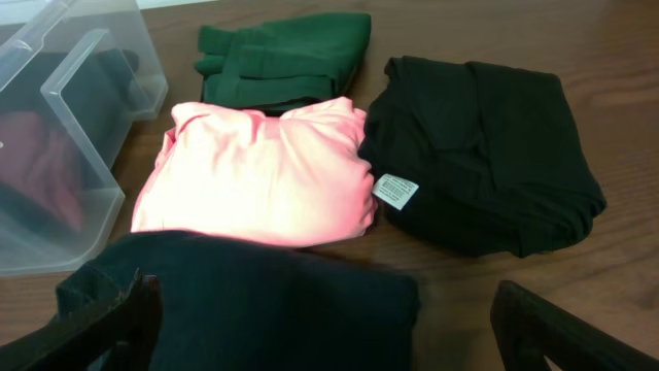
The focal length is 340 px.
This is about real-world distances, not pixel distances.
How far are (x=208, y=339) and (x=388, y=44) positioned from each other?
1.231ft

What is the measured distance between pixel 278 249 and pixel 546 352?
0.506ft

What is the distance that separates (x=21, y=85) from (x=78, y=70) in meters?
0.074

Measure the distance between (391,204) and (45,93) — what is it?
230 mm

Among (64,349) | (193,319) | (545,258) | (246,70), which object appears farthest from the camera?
(246,70)

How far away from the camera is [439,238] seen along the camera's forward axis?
0.748 ft

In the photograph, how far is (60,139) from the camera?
216 millimetres

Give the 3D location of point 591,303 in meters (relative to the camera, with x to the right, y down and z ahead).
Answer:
(0.160, 0.072, 0.199)

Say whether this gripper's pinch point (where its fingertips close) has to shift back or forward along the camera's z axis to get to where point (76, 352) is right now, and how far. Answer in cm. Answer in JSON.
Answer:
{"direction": "back", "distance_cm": 3.1}

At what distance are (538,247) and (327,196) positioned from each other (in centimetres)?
13.9

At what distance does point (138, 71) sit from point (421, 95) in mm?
278

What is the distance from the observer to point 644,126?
28.5cm

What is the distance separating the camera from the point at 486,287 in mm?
212

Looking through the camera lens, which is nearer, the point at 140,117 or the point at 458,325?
the point at 458,325

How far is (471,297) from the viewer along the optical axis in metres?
0.209

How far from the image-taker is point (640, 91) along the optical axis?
0.313 m

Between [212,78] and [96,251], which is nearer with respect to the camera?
[96,251]

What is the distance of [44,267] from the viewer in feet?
0.819

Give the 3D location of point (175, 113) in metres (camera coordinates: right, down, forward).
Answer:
(-0.124, -0.058, 0.273)

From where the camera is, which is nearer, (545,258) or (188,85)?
(545,258)

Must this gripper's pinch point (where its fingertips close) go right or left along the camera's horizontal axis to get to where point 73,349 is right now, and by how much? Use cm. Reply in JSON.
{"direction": "left", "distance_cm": 4.8}

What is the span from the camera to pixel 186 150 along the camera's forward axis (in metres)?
0.253

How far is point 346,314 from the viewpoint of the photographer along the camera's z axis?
17.6 cm

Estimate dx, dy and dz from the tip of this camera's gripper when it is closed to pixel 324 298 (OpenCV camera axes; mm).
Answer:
(-1, 27, 86)

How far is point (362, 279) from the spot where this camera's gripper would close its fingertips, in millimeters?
100

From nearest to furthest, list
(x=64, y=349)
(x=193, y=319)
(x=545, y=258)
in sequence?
(x=64, y=349) < (x=193, y=319) < (x=545, y=258)

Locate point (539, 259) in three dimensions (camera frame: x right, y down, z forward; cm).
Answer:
(14.1, 5.0, 22.0)
